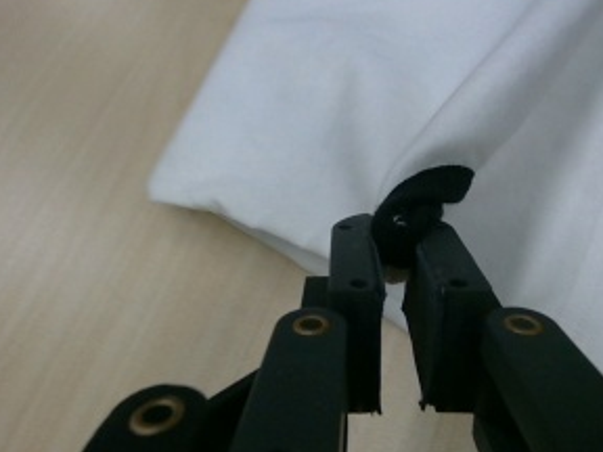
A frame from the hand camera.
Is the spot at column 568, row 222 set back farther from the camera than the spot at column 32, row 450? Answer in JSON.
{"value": false}

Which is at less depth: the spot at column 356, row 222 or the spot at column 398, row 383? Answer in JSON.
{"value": "spot at column 356, row 222"}

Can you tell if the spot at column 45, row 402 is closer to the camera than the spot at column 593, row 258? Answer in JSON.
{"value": false}

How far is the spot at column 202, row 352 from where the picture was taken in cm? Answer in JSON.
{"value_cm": 16.9}

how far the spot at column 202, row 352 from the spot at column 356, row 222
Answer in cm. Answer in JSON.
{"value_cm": 9.0}

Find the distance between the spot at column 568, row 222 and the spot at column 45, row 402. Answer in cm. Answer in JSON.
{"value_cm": 20.2}

